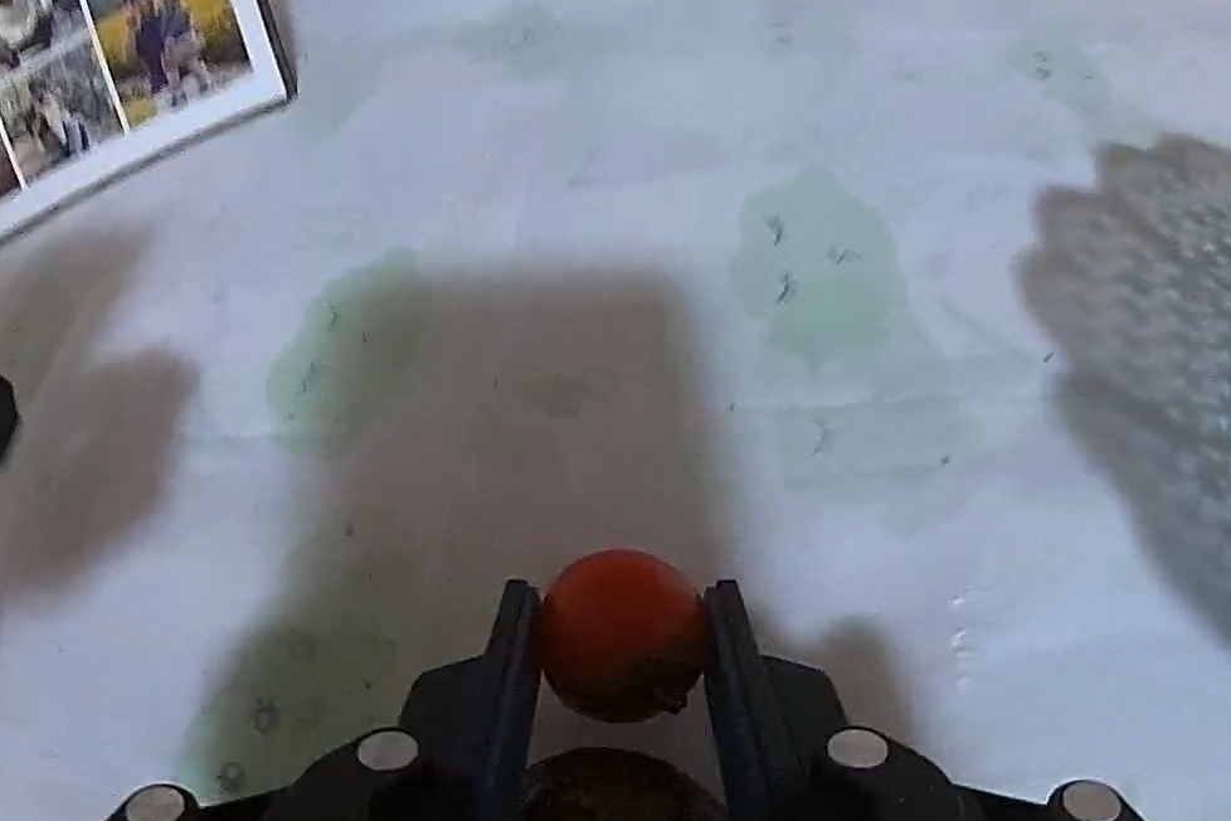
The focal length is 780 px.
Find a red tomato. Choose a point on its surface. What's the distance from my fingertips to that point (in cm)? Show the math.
Where the fingertips would meet: pixel (620, 626), depth ≈ 12.9 cm
Red tomato: pixel (619, 618), depth ≈ 11.1 cm
Ahead = object depth - fingertip depth = 11.1 - 12.9 = -1.8 cm
Right of the fingertips ≈ 0.0 cm
Down from the fingertips ≈ -0.6 cm
Total distance = √(ahead² + right² + down²) = √((-1.8)² + 0.0² + (-0.6)²) = 1.9 cm
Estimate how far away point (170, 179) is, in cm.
28.3
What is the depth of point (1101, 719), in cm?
10.8
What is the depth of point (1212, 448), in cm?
13.5
